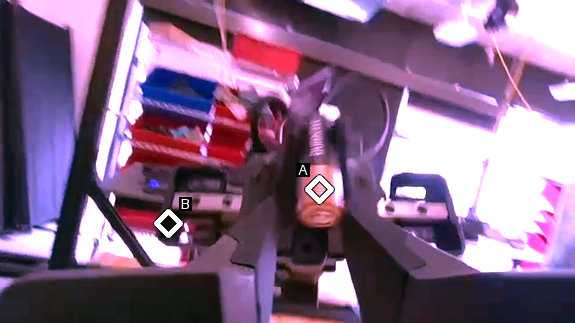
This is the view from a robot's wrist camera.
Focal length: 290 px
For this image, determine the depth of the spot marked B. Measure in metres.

The camera sees the spot marked B at a depth of 0.18 m.

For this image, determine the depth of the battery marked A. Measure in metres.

The range from the camera to the battery marked A is 0.10 m.

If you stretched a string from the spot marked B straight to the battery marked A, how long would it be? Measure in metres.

The actual distance between the spot marked B and the battery marked A is close to 0.12 m.

